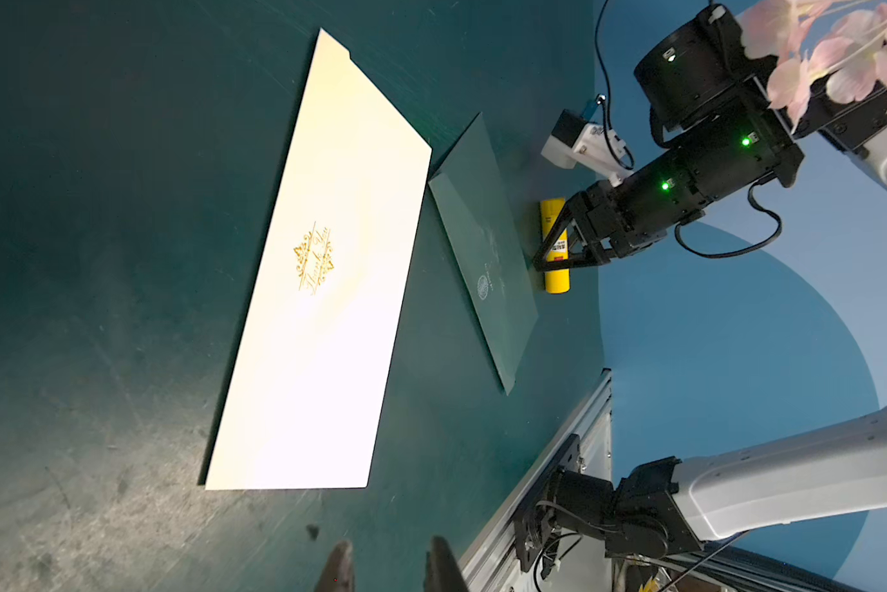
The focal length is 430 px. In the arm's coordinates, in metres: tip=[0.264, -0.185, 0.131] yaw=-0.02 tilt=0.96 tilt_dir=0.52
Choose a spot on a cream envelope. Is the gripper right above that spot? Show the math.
Cream envelope: pixel (298, 427)
Where the gripper would land: (155, 426)
Offset right in the image ≈ 0.068 m
Offset up in the image ≈ -0.018 m
Image right, in the arm's axes = (cos(yaw), sin(yaw)) = (cos(-0.02), sin(-0.02)) = (1.000, -0.020)
Image up, in the arm's axes = (-sin(yaw), cos(yaw)) = (0.020, 1.000)
Move = offset right * image right + offset up * image up = 0.068 * (1.000, -0.020) + (-0.018) * (0.020, 1.000) = (0.068, -0.019) m
Target = tip + move = (0.264, -0.185) + (0.068, -0.019) = (0.332, -0.204) m
Distance to move = sqrt(0.068^2 + (-0.019)^2) = 0.071 m
Lined up (within 0.02 m)? 0.071 >= 0.02, so no
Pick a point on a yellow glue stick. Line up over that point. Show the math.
Yellow glue stick: pixel (551, 207)
Where the gripper would land: (155, 426)
Offset right in the image ≈ 0.400 m
Offset up in the image ≈ 0.124 m
Image right, in the arm's axes = (cos(yaw), sin(yaw)) = (cos(-0.02), sin(-0.02)) = (1.000, -0.020)
Image up, in the arm's axes = (-sin(yaw), cos(yaw)) = (0.020, 1.000)
Move = offset right * image right + offset up * image up = 0.400 * (1.000, -0.020) + 0.124 * (0.020, 1.000) = (0.402, 0.116) m
Target = tip + move = (0.264, -0.185) + (0.402, 0.116) = (0.666, -0.069) m
Distance to move = sqrt(0.402^2 + 0.116^2) = 0.418 m
Lined up already (within 0.02 m)? 0.418 >= 0.02, so no
